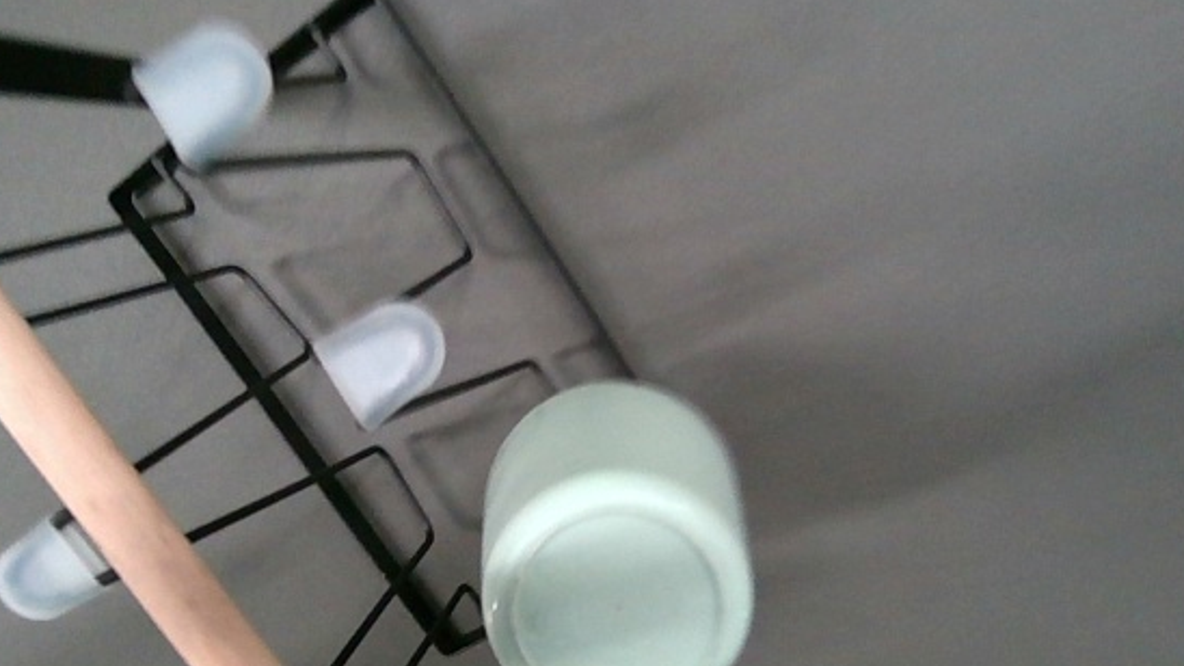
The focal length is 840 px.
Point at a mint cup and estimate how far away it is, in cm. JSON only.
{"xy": [616, 597], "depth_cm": 19.1}
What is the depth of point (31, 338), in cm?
16.8
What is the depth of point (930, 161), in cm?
29.3
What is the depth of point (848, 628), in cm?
34.3
